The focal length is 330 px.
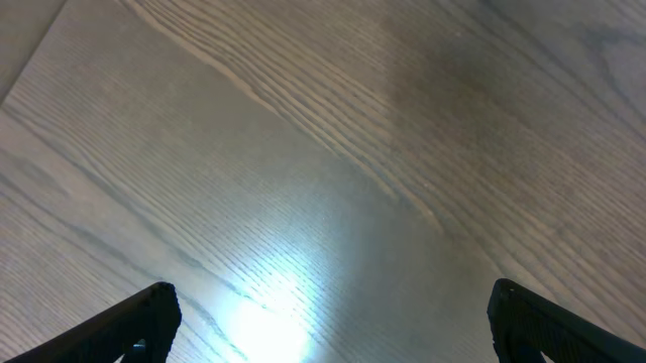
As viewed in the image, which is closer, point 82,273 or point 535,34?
point 535,34

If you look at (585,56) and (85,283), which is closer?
(585,56)

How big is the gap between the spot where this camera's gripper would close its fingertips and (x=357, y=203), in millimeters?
269

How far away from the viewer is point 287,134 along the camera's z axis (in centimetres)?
36.8

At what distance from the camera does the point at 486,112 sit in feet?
1.143

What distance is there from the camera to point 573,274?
341 millimetres

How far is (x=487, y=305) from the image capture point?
0.349 meters

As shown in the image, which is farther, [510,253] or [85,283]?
[85,283]

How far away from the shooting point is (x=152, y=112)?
383 millimetres

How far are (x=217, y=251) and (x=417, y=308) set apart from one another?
0.233 m

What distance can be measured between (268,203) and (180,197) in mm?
106

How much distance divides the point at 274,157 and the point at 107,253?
234mm

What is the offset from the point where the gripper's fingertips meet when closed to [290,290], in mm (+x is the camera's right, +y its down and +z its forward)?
(-39, 89, 274)

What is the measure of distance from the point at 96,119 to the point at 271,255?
0.877ft

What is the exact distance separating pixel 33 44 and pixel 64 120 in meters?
0.101

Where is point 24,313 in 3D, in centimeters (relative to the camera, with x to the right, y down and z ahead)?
(-37.2, 16.1, 40.1)

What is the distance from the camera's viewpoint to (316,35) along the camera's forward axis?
1.198 ft

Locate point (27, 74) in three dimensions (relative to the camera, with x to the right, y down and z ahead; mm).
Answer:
(-366, -133, 399)

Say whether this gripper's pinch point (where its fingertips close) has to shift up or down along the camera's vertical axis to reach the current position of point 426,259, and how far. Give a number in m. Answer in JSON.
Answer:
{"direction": "down", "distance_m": 0.050}

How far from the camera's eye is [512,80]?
0.346 metres

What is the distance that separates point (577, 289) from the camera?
0.340 m

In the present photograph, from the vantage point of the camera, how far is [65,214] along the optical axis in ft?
1.296

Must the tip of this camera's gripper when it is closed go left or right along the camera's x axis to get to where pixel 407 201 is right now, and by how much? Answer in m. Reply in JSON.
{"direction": "right", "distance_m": 0.090}

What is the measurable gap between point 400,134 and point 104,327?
326 millimetres

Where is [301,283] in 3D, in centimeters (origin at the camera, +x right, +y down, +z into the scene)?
(-2.7, 11.4, 36.8)
